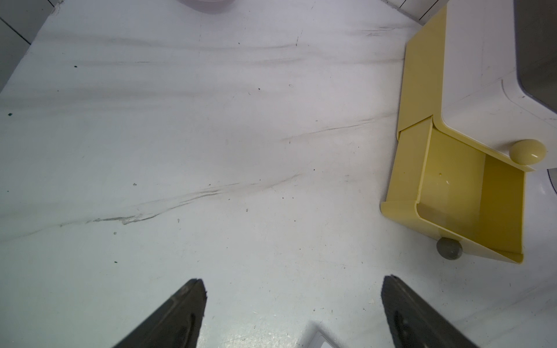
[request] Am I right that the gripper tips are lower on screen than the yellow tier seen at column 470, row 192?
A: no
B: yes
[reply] B
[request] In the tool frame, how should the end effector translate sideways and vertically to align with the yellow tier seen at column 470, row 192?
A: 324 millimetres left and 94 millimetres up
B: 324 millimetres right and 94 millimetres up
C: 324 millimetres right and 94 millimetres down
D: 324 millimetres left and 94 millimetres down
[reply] C
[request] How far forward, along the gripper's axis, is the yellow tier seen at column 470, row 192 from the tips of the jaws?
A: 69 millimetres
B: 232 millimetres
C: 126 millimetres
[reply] B
